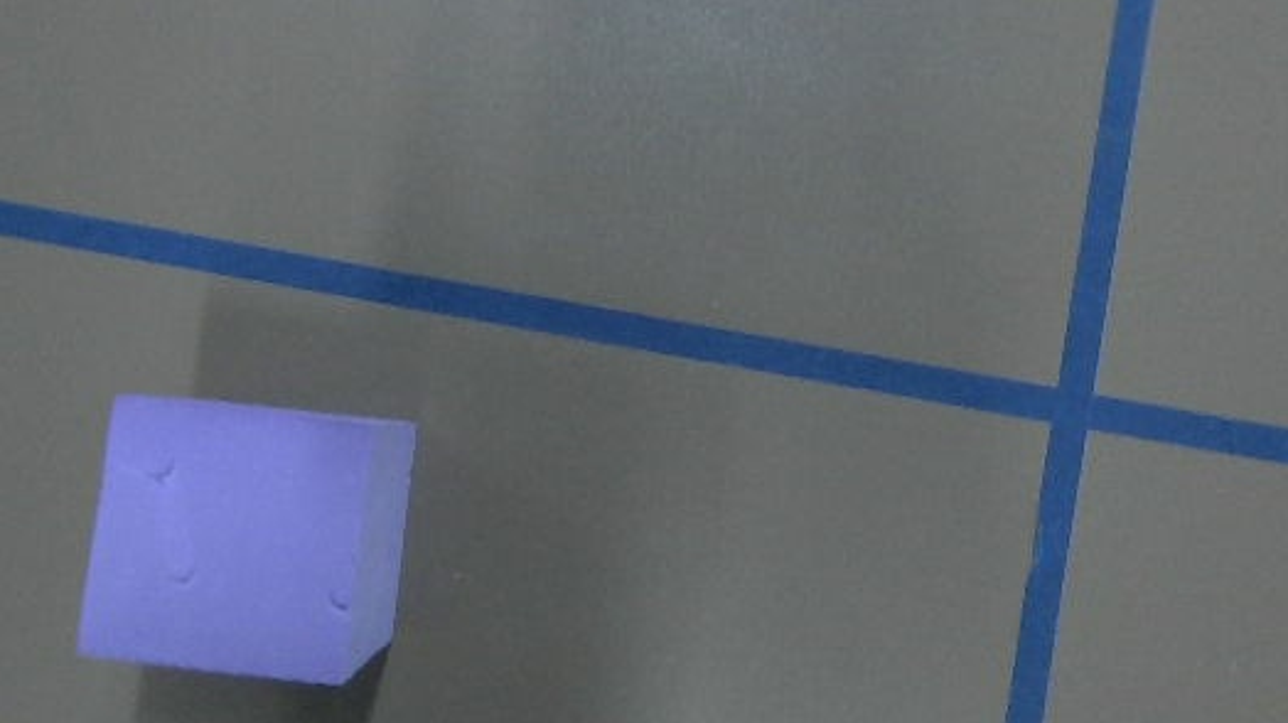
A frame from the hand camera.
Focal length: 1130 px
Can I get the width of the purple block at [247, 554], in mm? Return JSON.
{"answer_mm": 76}
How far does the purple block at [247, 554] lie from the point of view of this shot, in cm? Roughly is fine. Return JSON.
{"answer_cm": 25}
